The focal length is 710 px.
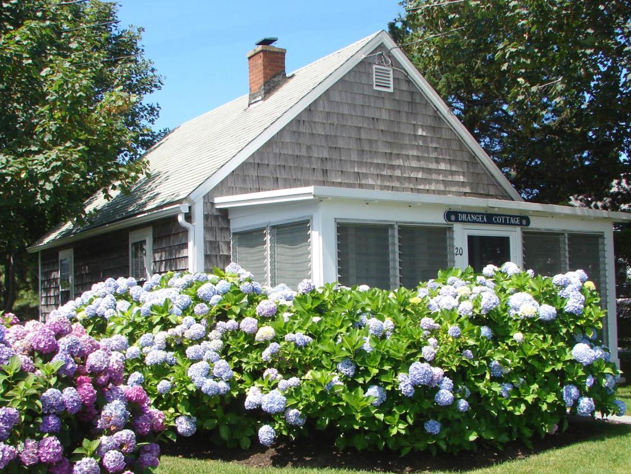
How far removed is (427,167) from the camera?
13990 mm

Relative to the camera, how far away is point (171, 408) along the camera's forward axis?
6177 mm

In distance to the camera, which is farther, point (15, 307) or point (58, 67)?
point (15, 307)

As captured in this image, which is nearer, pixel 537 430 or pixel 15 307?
pixel 537 430

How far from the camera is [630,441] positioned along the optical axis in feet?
22.0

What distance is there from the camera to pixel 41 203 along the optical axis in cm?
1161

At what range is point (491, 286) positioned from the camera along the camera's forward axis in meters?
7.00

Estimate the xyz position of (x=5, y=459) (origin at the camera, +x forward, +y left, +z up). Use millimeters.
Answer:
(3742, 1649, -1182)

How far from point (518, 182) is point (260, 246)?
9483 mm

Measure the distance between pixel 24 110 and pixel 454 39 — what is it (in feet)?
27.3

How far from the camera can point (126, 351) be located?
21.0 feet

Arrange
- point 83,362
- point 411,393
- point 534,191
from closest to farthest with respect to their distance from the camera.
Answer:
1. point 83,362
2. point 411,393
3. point 534,191

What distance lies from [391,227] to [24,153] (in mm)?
6371

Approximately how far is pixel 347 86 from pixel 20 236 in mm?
11790

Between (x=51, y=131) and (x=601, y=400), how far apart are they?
9.40 metres

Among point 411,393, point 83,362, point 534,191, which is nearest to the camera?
point 83,362

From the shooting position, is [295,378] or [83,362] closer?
[83,362]

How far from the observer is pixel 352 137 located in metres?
13.0

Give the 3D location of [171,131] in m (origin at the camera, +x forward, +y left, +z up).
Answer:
(19.65, 4.01, 2.92)

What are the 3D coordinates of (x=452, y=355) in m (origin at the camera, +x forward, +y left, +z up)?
(6.09, -1.17, -1.01)

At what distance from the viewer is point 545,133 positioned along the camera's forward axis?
16.8 metres

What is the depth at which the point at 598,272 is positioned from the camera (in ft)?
39.4

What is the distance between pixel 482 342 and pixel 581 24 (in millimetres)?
7672
